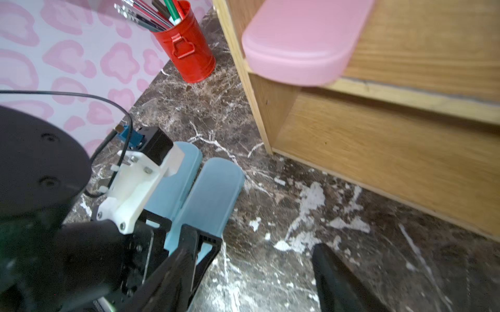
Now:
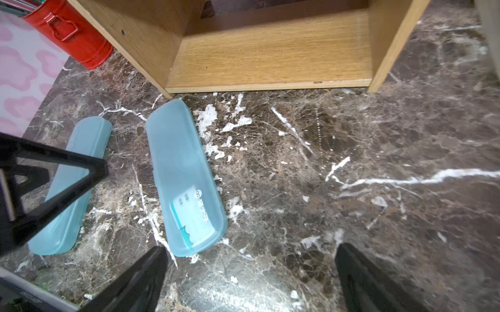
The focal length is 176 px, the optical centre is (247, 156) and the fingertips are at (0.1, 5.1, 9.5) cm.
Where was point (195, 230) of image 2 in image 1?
out of view
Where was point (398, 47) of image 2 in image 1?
out of view
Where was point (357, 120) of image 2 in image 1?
out of view
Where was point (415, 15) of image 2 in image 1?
out of view
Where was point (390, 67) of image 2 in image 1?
out of view
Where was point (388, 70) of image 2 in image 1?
out of view
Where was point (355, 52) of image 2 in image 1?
out of view
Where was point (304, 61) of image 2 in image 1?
[465, 192]
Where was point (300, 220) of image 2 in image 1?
out of view
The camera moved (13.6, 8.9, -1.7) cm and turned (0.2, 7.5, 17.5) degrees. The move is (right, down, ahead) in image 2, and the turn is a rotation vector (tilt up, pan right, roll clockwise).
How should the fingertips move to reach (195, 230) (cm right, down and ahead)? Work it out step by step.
Match in image 1: out of view, so can't triangulate
Estimated depth ≈ 20.4 cm
Right of the camera ≈ -6.1 cm
Down from the camera ≈ 8.1 cm
From the fingertips = (right, down, depth) - fingertips = (-6.1, 8.1, 20.4) - (0.1, 5.1, 9.5) = (-6.2, 3.0, 10.9) cm
Is that point where the fingertips would close? no
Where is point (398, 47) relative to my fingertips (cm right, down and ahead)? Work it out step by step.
Match in image 1: out of view, so can't triangulate
Estimated depth ≈ 16.4 cm
Right of the camera ≈ 14.2 cm
Down from the camera ≈ -9.5 cm
From the fingertips = (right, down, depth) - fingertips = (14.2, -9.5, 16.4) - (0.1, 5.1, 9.5) = (14.1, -14.6, 6.9) cm
Is that point where the fingertips would close? no
